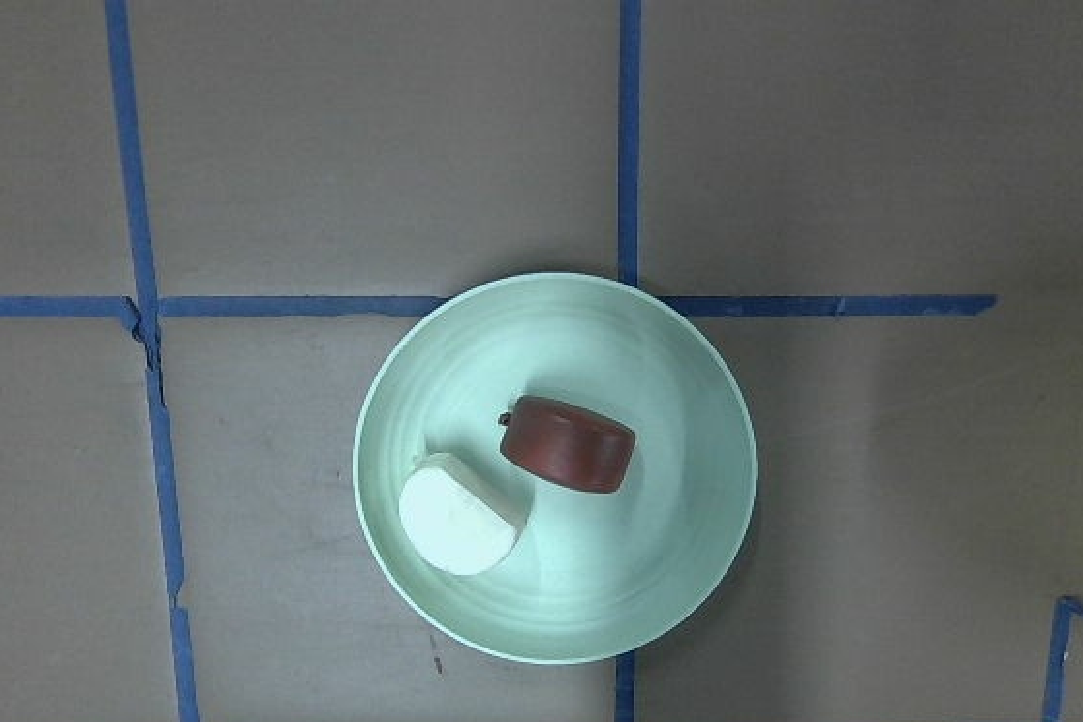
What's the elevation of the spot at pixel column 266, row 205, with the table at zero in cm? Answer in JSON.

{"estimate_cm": 0.0}

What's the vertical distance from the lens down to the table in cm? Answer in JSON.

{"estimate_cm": 45.8}

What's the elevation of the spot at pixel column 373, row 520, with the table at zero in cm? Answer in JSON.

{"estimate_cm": 2.2}

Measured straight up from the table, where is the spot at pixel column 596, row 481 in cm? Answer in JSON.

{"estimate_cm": 4.1}

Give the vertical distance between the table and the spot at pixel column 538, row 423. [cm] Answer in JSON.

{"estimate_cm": 3.8}

